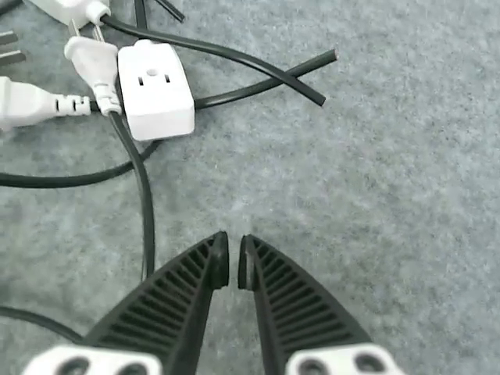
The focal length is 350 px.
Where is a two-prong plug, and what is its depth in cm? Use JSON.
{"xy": [92, 56], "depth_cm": 17.4}
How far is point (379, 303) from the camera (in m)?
0.170
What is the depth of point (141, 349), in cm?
7.8
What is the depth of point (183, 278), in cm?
10.7
